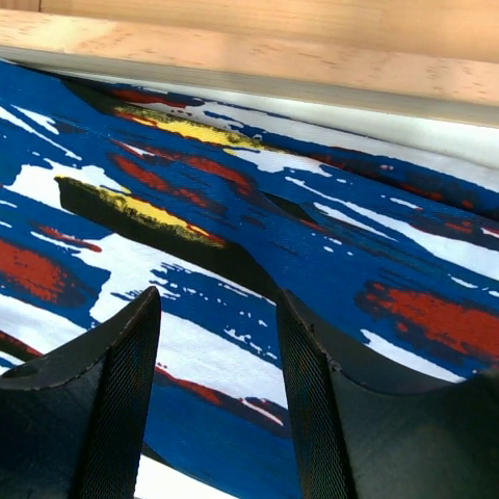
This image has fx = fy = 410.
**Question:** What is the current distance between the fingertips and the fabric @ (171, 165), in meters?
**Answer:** Right now, the fabric @ (171, 165) is 0.109 meters from the gripper tips.

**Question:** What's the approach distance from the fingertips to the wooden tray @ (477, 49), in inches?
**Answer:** Depth-wise, along the approach, the wooden tray @ (477, 49) lies in front of the fingers by 4.9 inches.

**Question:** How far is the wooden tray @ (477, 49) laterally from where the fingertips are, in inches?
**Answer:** The side offset from the fingertips to the wooden tray @ (477, 49) works out to 5.1 inches right.

